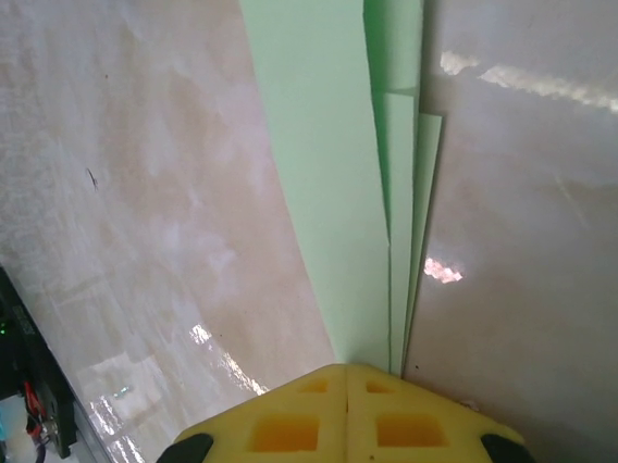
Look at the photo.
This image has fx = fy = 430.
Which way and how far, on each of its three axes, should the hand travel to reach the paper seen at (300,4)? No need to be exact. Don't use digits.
One centimetre to the left, then eight centimetres up, then two centimetres forward.
